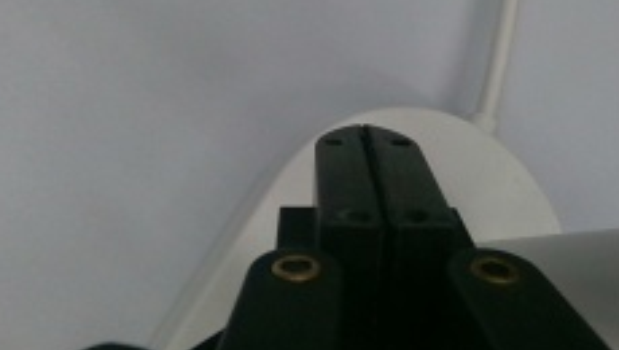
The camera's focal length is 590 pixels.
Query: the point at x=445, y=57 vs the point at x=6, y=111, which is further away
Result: The point at x=445, y=57.
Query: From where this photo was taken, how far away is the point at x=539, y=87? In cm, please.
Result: 21.8 centimeters.
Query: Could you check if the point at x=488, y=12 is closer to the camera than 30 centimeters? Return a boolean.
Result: True
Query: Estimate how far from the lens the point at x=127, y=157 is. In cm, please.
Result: 16.6 centimeters.
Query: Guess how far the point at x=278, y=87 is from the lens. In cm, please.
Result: 18.5 centimeters.
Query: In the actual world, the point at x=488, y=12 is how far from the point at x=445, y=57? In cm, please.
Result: 2.9 centimeters.
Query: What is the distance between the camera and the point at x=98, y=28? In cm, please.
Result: 16.9 centimeters.
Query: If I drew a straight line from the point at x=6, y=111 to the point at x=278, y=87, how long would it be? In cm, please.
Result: 7.9 centimeters.
